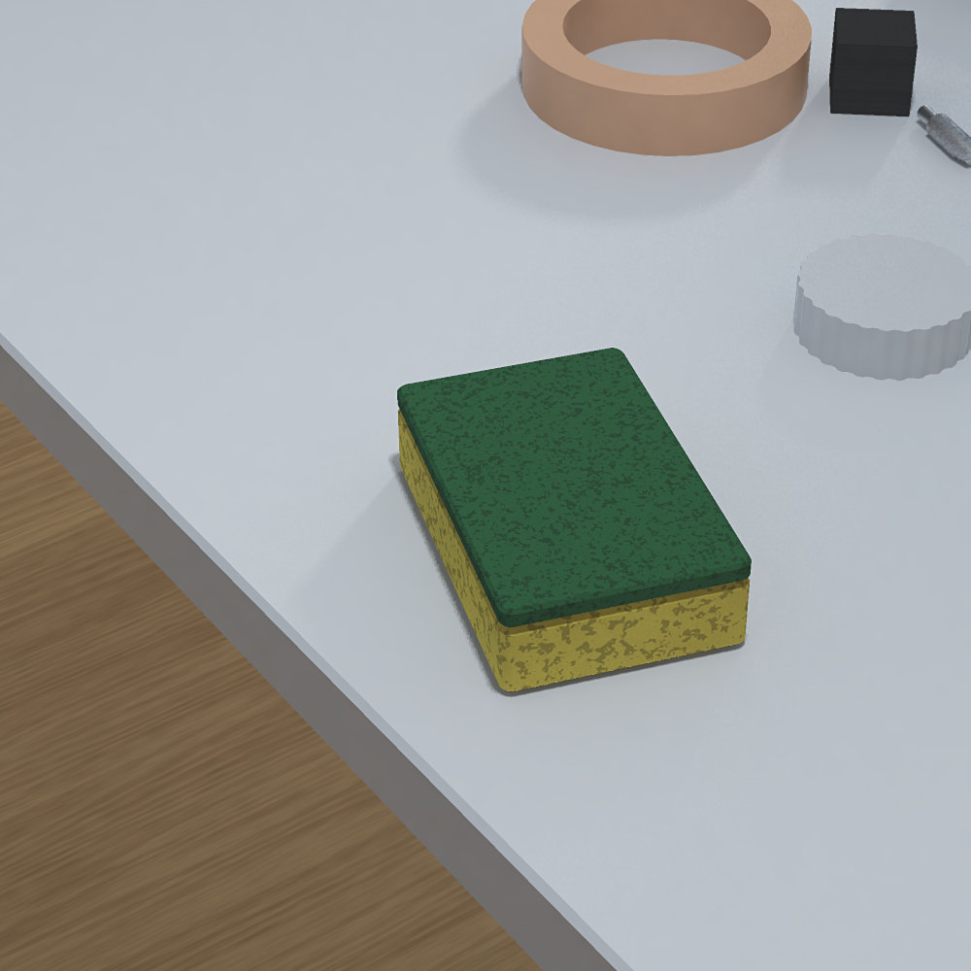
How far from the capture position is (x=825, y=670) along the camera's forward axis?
1.952ft

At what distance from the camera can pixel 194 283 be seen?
745 millimetres

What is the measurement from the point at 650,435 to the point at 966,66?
305mm

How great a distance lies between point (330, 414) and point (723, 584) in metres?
0.15

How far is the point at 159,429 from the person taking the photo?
0.68 meters

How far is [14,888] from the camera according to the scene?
1.54m

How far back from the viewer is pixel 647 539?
0.59 meters

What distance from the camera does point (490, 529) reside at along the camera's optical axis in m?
0.60

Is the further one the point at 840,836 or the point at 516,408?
the point at 516,408

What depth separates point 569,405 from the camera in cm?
64.0

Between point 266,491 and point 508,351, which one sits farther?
point 508,351

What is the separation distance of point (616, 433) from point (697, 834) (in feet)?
0.42

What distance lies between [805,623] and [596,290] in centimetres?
17.1

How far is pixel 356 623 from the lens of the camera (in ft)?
2.00

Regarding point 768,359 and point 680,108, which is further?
point 680,108

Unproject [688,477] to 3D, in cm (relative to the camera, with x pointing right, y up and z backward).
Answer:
(5.4, 0.2, -61.3)

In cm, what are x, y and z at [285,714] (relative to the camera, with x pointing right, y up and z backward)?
(-14.6, -16.7, -167.3)
